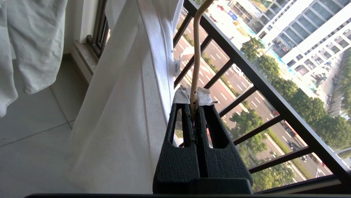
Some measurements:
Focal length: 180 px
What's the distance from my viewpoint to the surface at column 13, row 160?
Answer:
921 mm
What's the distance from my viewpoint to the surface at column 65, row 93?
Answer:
1193 mm
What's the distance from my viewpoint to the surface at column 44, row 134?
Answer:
1032 mm
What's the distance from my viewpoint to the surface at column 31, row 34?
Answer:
626 mm
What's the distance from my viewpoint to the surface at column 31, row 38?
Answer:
632 mm
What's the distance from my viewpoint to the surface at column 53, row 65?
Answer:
782 mm
